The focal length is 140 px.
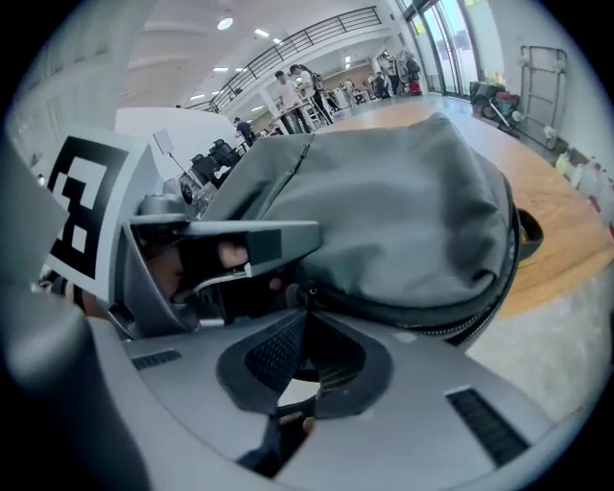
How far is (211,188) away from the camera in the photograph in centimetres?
141.2

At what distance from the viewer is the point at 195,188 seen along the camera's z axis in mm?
2300
